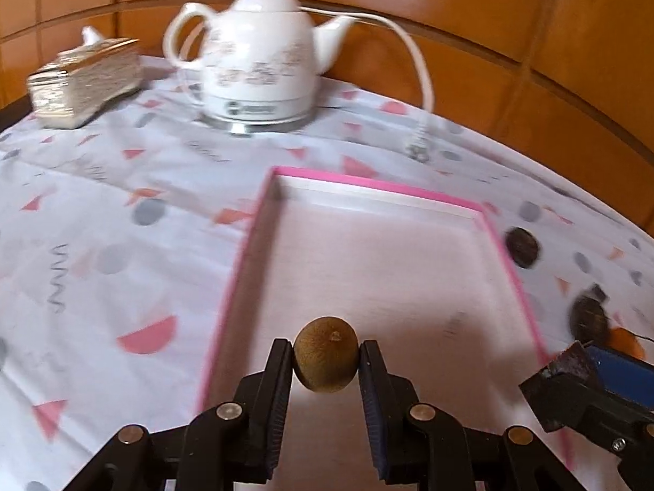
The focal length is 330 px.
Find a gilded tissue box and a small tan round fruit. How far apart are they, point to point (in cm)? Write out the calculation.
Gilded tissue box: pixel (87, 76), depth ≈ 31.7 cm
Small tan round fruit: pixel (327, 343), depth ≈ 11.3 cm
Difference across the image ≈ 44.4 cm
Depth difference = 31.7 − 11.3 = 20.4 cm
Straight-line distance = √(difference across the image² + depth difference²) = √(44.4² + 20.4²) = 48.9 cm
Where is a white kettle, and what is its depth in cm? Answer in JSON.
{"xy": [265, 54], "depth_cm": 29.7}
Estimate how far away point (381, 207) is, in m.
0.273
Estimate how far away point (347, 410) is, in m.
0.158
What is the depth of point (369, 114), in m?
0.435
